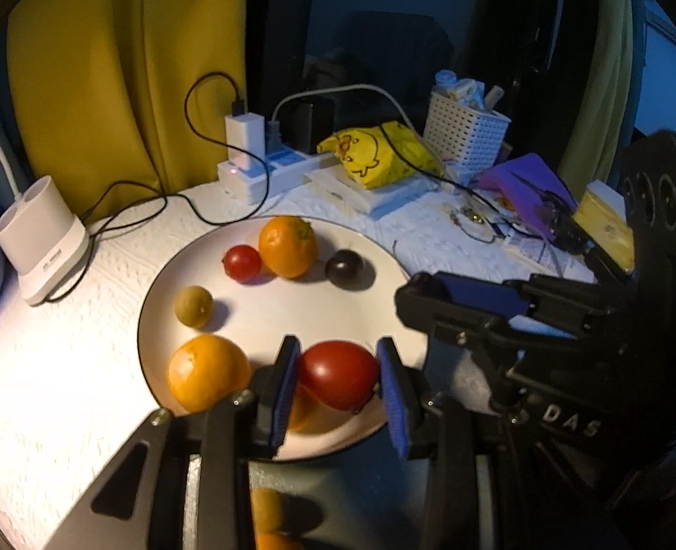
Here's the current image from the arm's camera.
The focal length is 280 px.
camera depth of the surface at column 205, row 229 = 24 cm
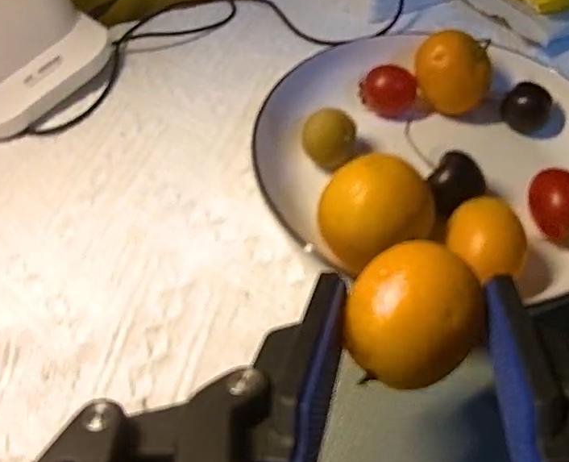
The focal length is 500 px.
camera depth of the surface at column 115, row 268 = 21 cm
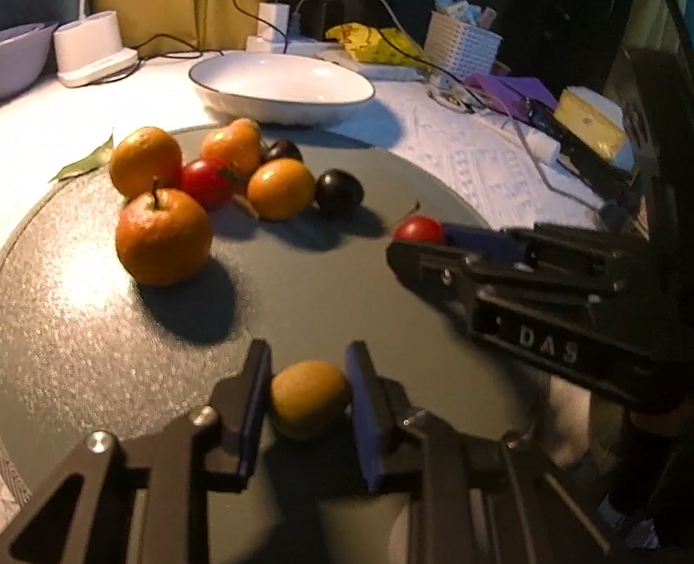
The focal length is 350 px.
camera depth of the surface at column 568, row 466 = 13 cm
